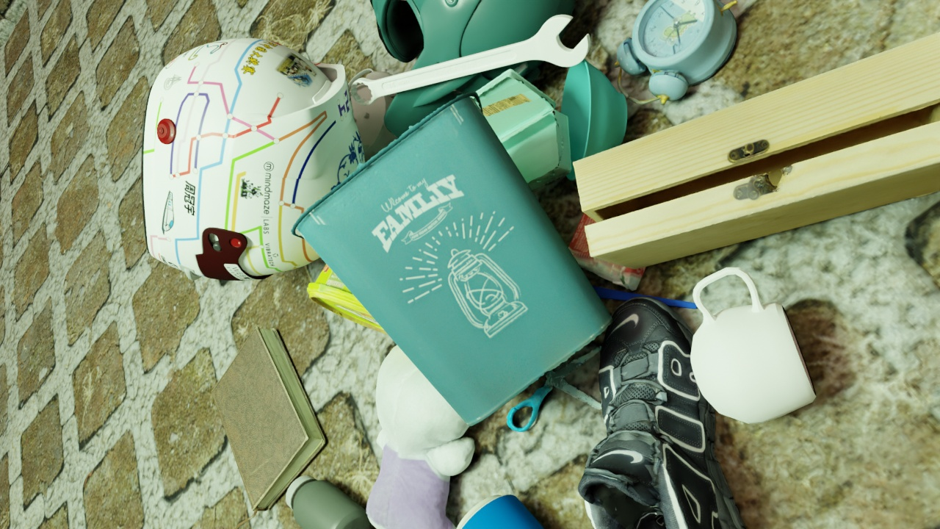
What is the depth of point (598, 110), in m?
0.65
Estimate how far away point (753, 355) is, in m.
0.48
